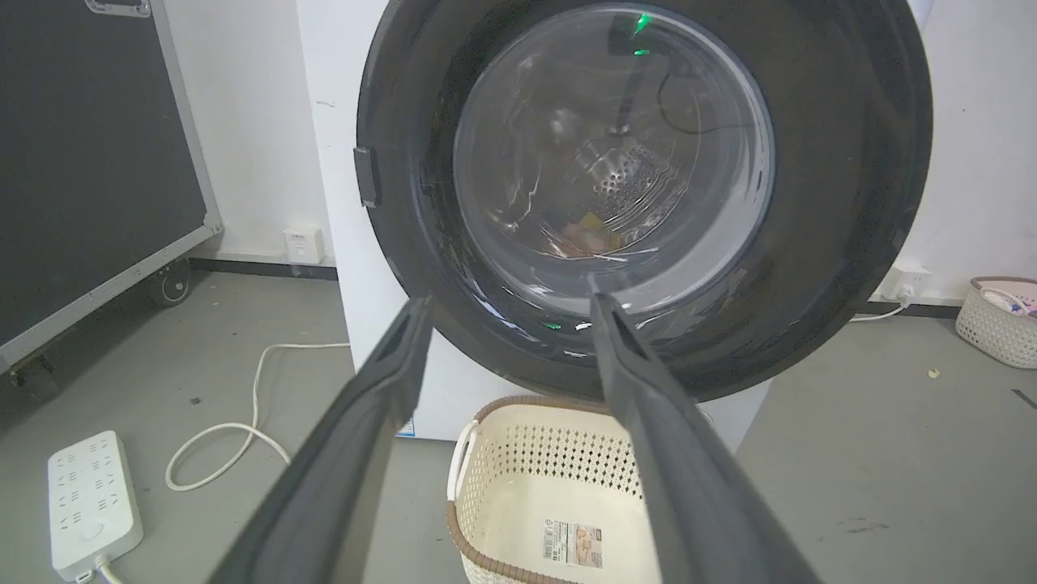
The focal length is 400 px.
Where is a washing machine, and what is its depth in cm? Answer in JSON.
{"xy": [657, 152], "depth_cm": 44.8}
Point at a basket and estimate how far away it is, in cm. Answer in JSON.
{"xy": [545, 501], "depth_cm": 60.2}
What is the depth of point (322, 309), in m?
1.04
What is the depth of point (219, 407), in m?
0.74
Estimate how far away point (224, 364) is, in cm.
84.4
